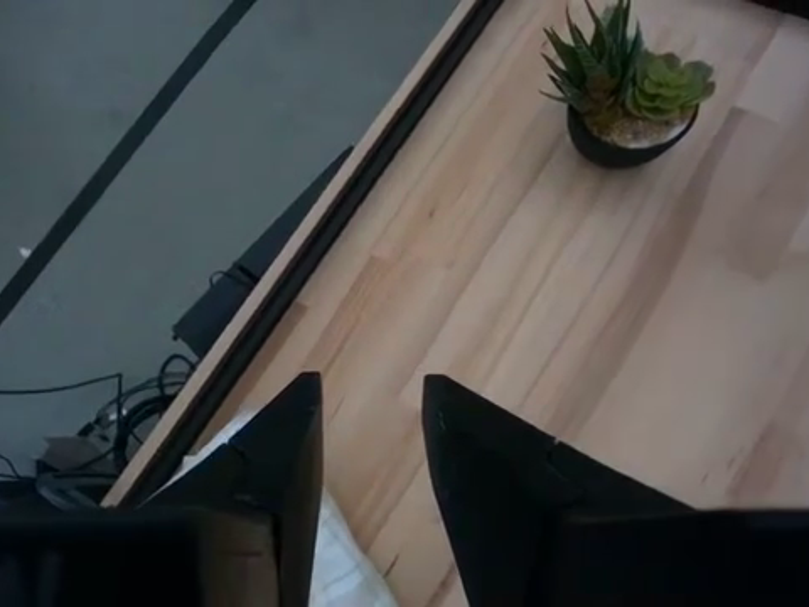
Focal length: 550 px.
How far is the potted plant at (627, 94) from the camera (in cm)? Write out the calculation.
Real size: about 14.3 cm
Opposite edges: (546, 29), (680, 137)
Apparent size = sqrt((680 - 546)^2 + (137 - 29)^2) = 172 px
Depth = focal length * real size / apparent size = 550 * 14.3 / 172 = 45.7 cm
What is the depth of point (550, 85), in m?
0.548
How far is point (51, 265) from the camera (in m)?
1.610
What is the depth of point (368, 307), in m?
0.512
